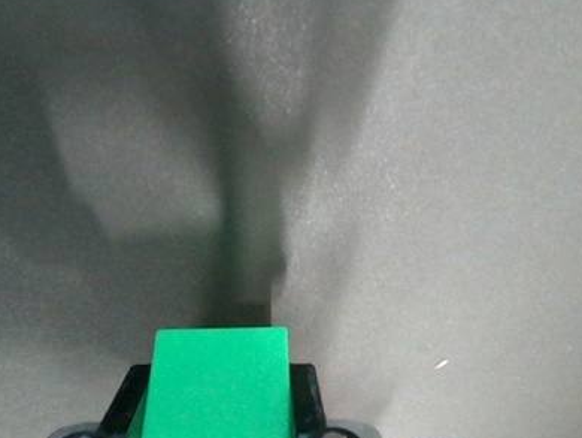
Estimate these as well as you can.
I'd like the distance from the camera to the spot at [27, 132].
~12.4 cm
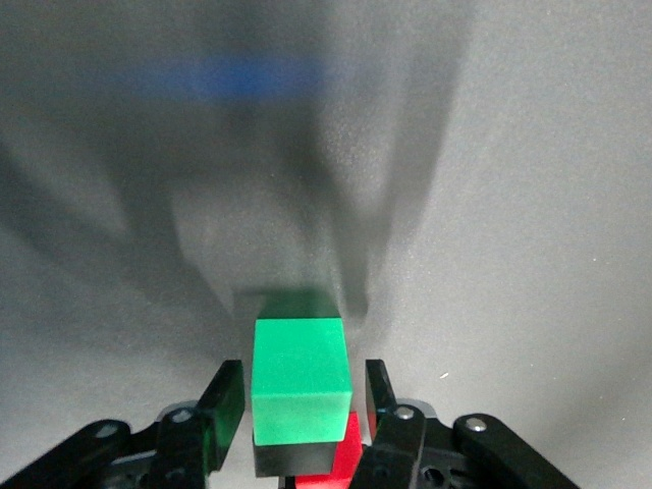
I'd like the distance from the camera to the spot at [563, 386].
~22.2 cm
